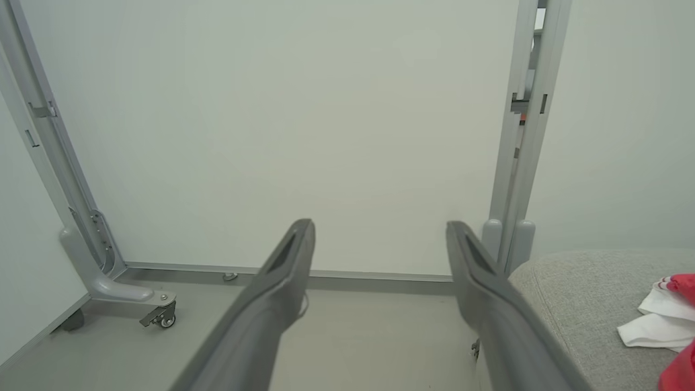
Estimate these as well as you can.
In camera coordinates, the spot at (693, 34) has a depth of 47cm.
Along the camera's viewing axis, the spot at (525, 227) is 65cm out.
The 3D distance between the spot at (693, 34) and the spot at (525, 227) comes to 41cm.
Checking the spot at (358, 275) against the spot at (507, 160), the farther from the camera turns out to be the spot at (358, 275).
The camera is separated from the spot at (657, 151) by 55cm.
